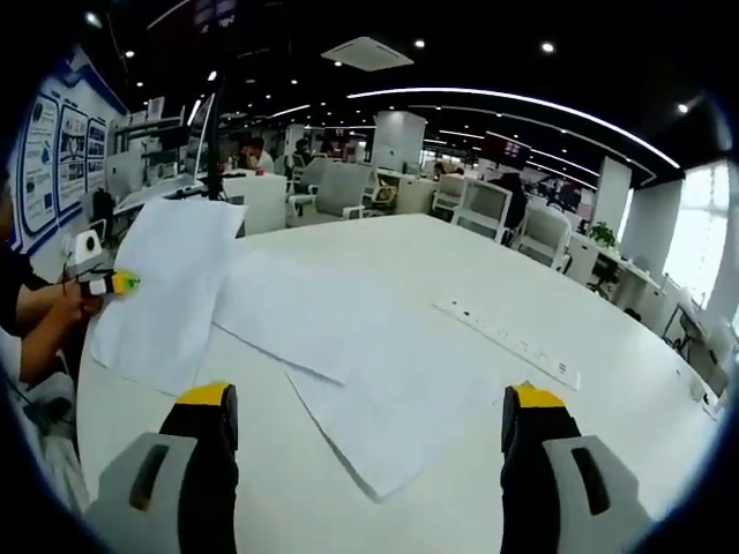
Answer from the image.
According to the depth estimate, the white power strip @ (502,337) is 1 ft from the camera.
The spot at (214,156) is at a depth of 2 ft.
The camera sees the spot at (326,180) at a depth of 7 ft.
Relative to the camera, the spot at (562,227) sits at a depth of 5 ft.
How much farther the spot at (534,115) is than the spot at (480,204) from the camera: 4 ft.
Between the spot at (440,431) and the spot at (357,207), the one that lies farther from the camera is the spot at (357,207).
